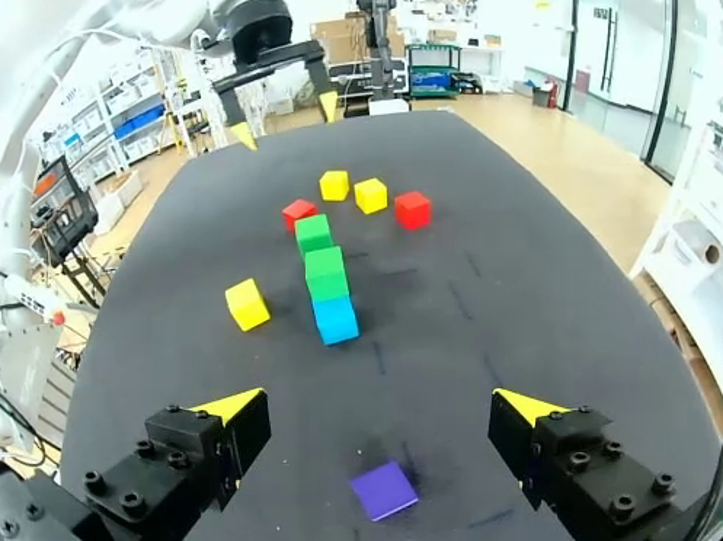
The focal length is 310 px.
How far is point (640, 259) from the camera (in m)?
1.149
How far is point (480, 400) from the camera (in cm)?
21.2
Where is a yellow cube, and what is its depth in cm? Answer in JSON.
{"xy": [243, 297], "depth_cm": 25.2}
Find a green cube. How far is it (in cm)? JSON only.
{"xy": [328, 282], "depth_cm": 22.7}
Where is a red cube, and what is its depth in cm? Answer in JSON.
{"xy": [415, 208], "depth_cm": 33.2}
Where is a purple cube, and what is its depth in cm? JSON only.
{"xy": [383, 489], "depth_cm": 14.8}
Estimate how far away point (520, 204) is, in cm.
38.3
